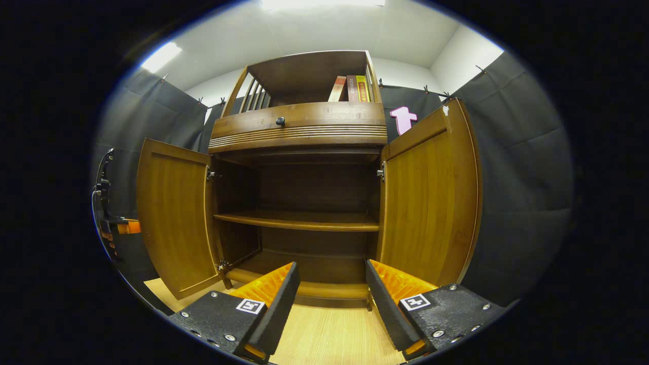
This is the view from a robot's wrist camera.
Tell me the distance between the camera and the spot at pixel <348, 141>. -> About 40.5 centimetres.
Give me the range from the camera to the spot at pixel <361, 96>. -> About 58.8 centimetres.
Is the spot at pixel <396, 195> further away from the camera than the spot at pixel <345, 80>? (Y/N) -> N.
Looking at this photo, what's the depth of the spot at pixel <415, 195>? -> About 24.6 centimetres.
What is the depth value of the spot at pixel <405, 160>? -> About 28.7 centimetres.
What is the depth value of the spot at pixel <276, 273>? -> About 11.6 centimetres.
